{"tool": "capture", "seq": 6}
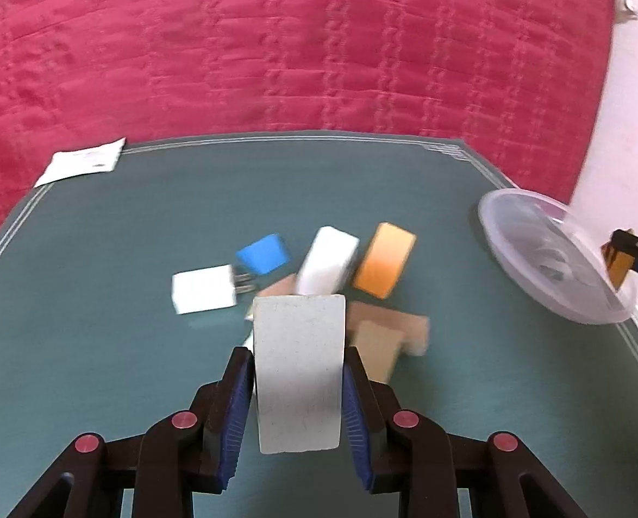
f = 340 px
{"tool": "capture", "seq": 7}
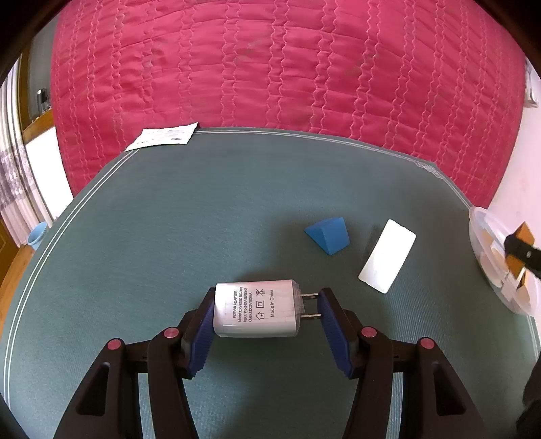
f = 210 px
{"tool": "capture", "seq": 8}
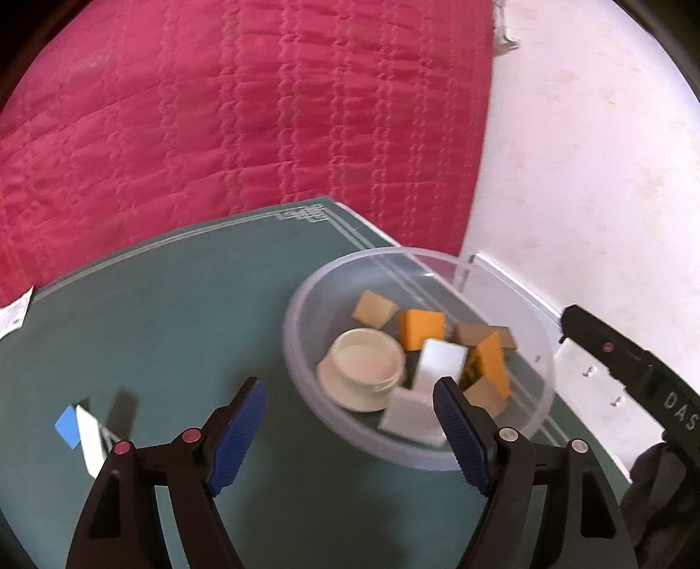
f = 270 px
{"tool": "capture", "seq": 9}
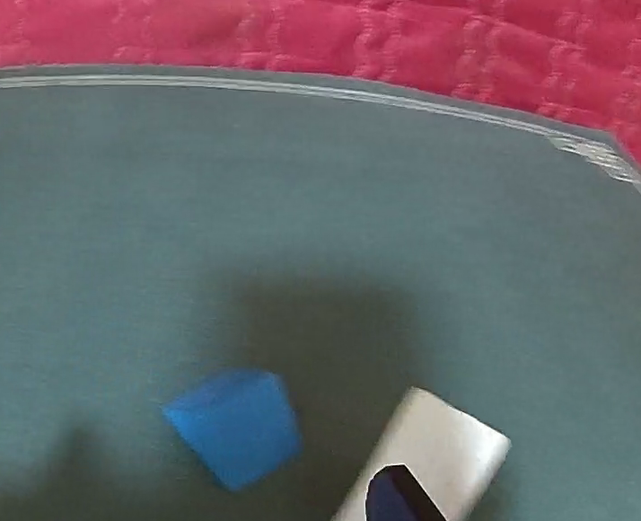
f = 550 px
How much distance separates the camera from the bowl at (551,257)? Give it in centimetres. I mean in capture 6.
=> Around 33.1 centimeters.
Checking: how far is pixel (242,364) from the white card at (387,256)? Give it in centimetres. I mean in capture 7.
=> Estimated: 13.9 centimeters.
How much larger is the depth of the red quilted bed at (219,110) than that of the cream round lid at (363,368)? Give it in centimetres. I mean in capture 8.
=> That's about 12.8 centimeters.
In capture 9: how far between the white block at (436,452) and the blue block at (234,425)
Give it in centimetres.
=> Approximately 5.9 centimeters.
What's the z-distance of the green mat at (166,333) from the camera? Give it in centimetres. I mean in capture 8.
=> Looks like 21.7 centimeters.
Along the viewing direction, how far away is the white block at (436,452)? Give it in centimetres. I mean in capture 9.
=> It's roughly 14.2 centimeters from the lens.
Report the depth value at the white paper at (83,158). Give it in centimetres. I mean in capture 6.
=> I'd say 44.0 centimeters.
